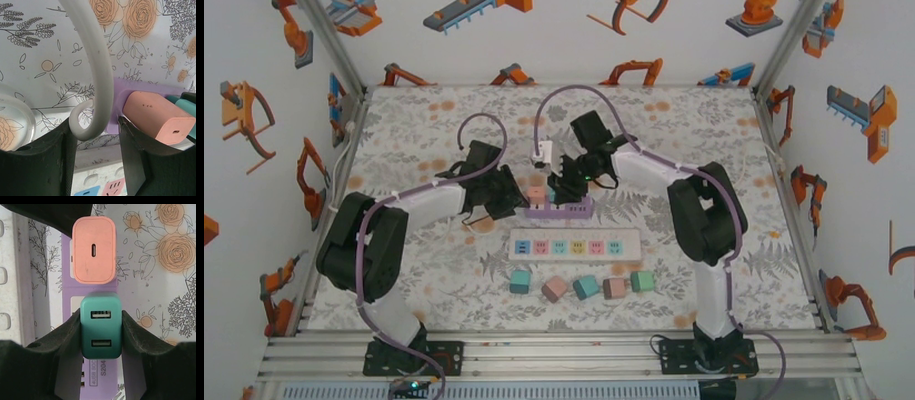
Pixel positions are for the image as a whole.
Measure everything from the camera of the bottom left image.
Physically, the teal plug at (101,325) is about 4.0 cm in length.
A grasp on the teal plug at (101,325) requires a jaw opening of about 2.5 cm.
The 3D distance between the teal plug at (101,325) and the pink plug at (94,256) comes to 4.3 cm.
